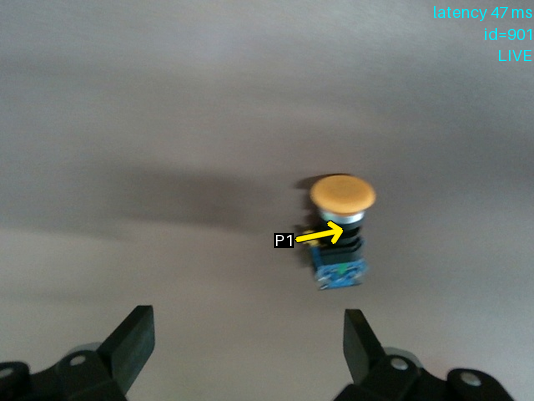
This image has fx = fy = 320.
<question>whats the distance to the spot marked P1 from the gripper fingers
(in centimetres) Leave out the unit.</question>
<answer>8.5</answer>
